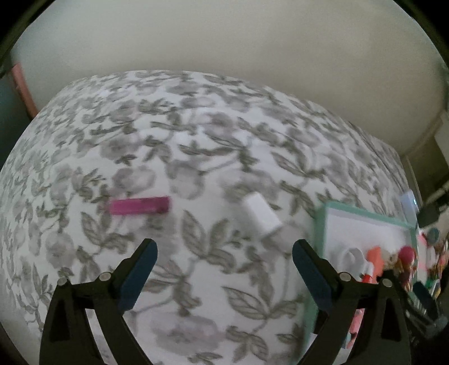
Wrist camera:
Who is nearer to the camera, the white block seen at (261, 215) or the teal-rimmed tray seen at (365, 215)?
The white block, I think.
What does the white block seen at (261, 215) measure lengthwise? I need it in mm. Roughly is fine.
44 millimeters or so.
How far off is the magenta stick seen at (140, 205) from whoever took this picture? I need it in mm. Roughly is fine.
Approximately 189 millimeters.
